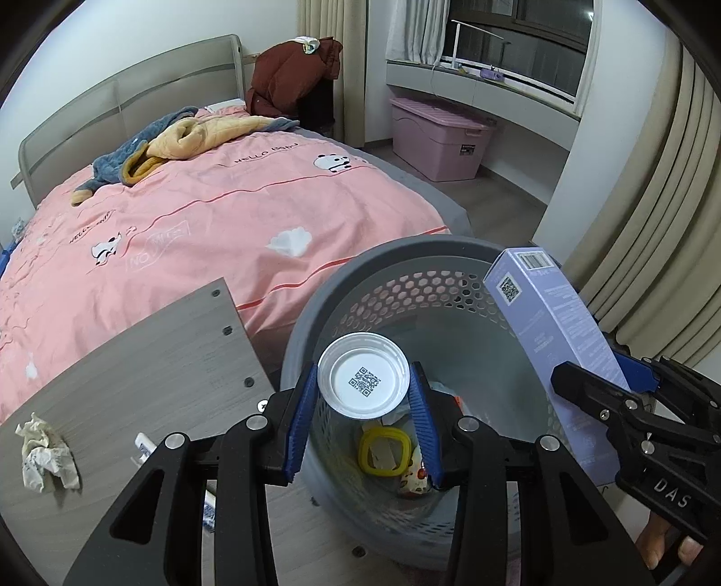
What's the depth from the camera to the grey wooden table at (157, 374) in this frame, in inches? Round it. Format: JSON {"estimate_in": 7}
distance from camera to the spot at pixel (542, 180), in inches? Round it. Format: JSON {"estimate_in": 57}
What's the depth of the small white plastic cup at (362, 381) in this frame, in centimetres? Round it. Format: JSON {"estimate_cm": 12}
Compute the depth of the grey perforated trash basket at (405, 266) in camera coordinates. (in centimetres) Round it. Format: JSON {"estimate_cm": 25}
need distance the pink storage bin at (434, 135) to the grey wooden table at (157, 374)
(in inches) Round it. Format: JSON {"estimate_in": 69}
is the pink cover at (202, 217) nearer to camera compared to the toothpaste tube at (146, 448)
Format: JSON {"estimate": false}
